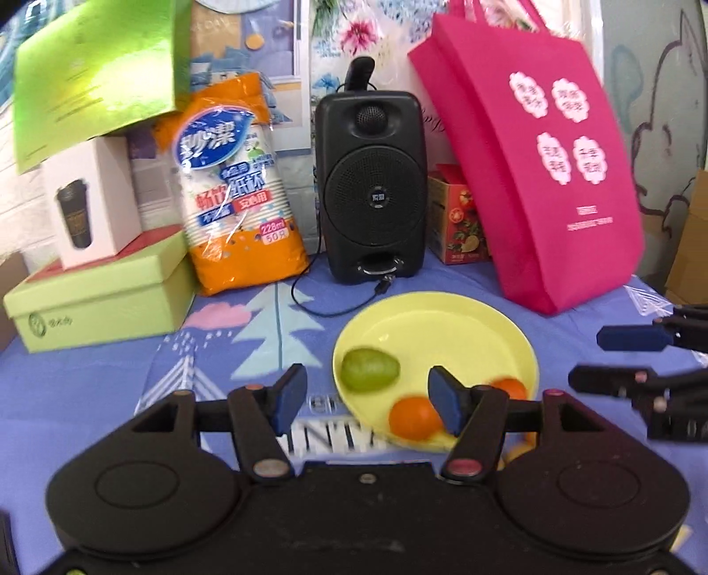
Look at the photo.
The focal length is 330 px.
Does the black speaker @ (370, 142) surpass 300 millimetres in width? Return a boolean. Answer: False
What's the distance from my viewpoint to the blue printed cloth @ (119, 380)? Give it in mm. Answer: Approximately 292 millimetres.
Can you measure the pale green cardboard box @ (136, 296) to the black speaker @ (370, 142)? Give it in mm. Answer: Roughly 328 millimetres in a straight line.
